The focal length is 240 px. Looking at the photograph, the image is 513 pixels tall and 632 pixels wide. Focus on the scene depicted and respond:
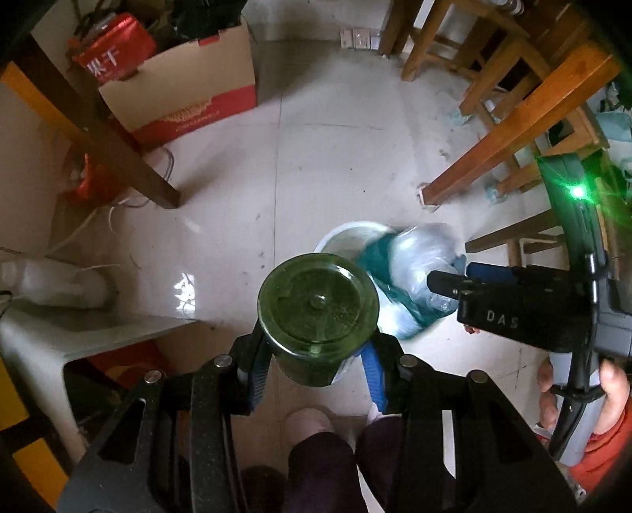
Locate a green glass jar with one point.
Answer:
[318,311]

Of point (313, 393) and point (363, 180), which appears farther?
point (363, 180)

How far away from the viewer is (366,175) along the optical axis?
584 mm

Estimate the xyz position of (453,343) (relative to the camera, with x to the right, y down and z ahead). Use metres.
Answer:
(0.358, 0.232, 0.533)

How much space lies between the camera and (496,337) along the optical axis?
54.7 centimetres

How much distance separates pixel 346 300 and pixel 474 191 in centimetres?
73.1

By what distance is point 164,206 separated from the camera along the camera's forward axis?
0.520m

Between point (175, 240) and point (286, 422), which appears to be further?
point (175, 240)

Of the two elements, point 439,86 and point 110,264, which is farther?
point 439,86

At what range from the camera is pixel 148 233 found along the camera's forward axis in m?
0.519

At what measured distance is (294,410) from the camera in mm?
477

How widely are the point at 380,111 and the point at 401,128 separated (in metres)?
0.082

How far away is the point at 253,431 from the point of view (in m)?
0.462

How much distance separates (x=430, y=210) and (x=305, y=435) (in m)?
0.624

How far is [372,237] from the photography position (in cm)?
41.8

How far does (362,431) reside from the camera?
47.5cm

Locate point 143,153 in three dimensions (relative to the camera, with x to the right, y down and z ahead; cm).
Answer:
(-52.5, -30.8, 55.1)

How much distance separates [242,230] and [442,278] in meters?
0.465
